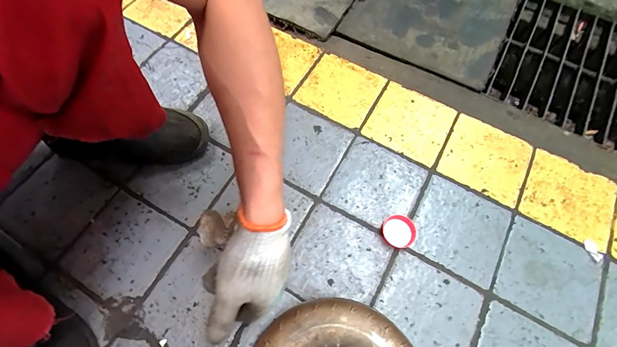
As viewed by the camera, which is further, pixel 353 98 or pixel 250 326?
pixel 353 98

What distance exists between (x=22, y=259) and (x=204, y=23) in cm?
48.7

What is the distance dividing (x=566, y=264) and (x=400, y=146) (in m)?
0.326

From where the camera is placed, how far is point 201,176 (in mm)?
551

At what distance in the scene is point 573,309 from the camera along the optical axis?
1.542 feet

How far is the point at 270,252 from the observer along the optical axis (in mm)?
315

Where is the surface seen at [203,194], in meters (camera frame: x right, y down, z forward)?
(-0.185, 0.037, 0.539)

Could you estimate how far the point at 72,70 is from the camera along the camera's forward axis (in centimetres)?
26.1

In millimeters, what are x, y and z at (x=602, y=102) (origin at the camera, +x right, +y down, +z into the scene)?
(845, -204, 881)

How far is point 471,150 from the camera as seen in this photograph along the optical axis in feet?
1.933

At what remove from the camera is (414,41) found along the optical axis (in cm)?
72.6

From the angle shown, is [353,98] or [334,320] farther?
[353,98]

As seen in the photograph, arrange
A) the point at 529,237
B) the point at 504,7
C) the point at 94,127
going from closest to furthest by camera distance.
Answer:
the point at 94,127 < the point at 529,237 < the point at 504,7

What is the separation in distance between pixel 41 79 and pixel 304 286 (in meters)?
0.404

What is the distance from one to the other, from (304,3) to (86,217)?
632 millimetres

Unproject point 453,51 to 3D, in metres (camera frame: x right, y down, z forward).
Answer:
(0.343, -0.290, 0.727)

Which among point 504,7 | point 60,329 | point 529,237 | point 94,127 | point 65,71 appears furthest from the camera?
point 504,7

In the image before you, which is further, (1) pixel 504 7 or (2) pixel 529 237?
(1) pixel 504 7

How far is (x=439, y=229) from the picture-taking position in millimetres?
520

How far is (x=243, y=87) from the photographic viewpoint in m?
0.292

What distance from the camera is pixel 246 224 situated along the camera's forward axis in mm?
303

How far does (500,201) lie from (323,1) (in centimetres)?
58.2

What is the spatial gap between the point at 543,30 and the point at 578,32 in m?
0.079
